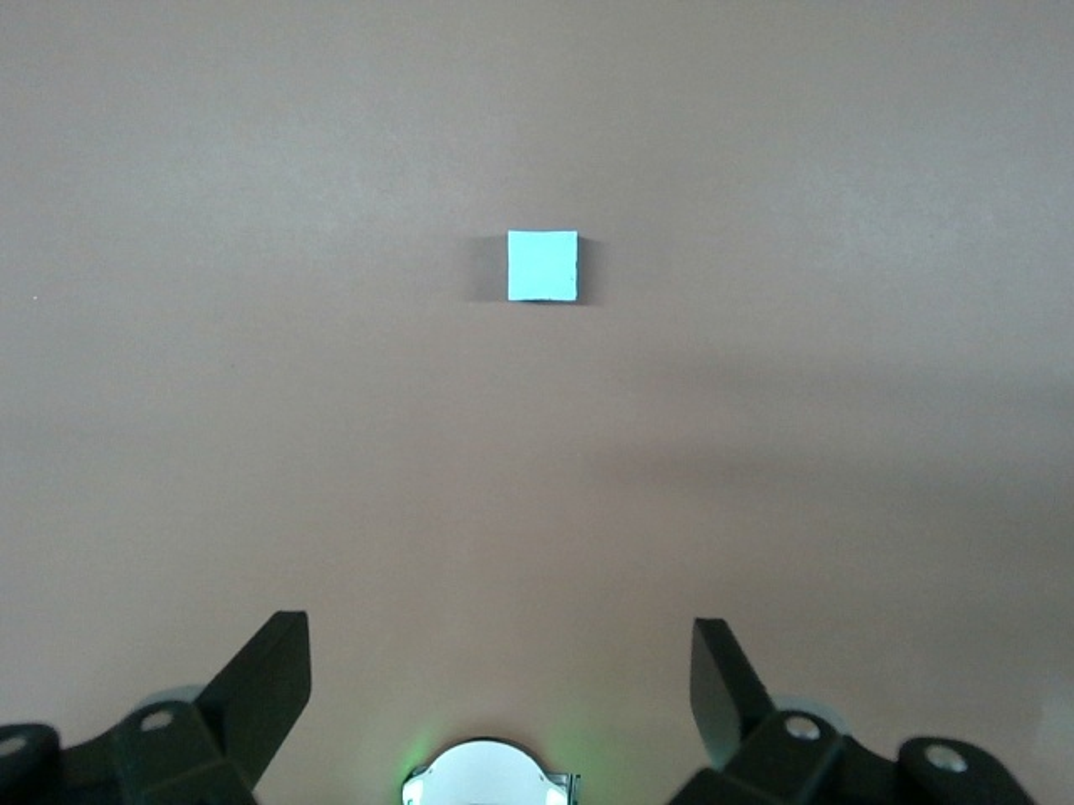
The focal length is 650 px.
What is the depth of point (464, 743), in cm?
70.3
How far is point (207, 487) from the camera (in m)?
0.651
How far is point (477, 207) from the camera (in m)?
0.601
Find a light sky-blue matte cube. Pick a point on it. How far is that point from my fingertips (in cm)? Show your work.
Where the fingertips would meet: at (501, 655), depth ≈ 16.4 cm
Light sky-blue matte cube: at (542, 259), depth ≈ 56.0 cm
Forward = object depth - fingertip depth = 56.0 - 16.4 = 39.6 cm
Right of the fingertips ≈ 1.1 cm
Down from the fingertips ≈ -19.2 cm
Total distance = √(forward² + right² + down²) = √(39.6² + 1.1² + (-19.2)²) = 44.0 cm
